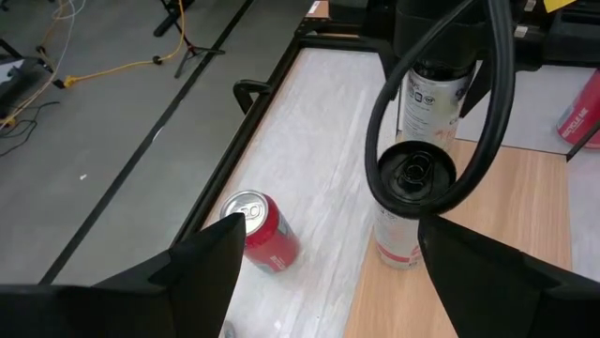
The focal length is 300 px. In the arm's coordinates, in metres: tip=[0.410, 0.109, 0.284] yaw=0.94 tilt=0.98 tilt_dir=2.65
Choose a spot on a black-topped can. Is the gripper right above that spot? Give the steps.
Black-topped can: pixel (417, 169)
Spot straight below the gripper: (362, 336)
Error right in the picture ≈ 0.054 m
Error up in the picture ≈ 0.078 m
Picture right, in the arm's axes = (cos(yaw), sin(yaw)) = (cos(0.94), sin(0.94)) = (0.590, 0.808)
Picture up, in the arm's axes = (-sin(yaw), cos(yaw)) = (-0.808, 0.590)
Move = error right × picture right + error up × picture up = 0.054 × (0.590, 0.808) + 0.078 × (-0.808, 0.590) = (-0.031, 0.090) m
Target = tip + move = (0.410, 0.109) + (-0.031, 0.090) = (0.379, 0.199) m
Length of the move = √((-0.031)² + 0.090²) = 0.095 m
Lined up (within 0.02 m)? 0.095 ≥ 0.02, so no
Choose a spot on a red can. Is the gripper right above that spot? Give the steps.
Red can: pixel (272, 248)
Spot straight below the gripper: (362, 336)
Error right in the picture ≈ -0.087 m
Error up in the picture ≈ 0.078 m
Picture right, in the arm's axes = (cos(yaw), sin(yaw)) = (cos(0.94), sin(0.94)) = (0.590, 0.808)
Picture up, in the arm's axes = (-sin(yaw), cos(yaw)) = (-0.808, 0.590)
Move = error right × picture right + error up × picture up = -0.087 × (0.590, 0.808) + 0.078 × (-0.808, 0.590) = (-0.114, -0.024) m
Target = tip + move = (0.410, 0.109) + (-0.114, -0.024) = (0.296, 0.085) m
Length of the move = √((-0.114)² + (-0.024)²) = 0.116 m
Lined up (within 0.02 m)? 0.116 ≥ 0.02, so no
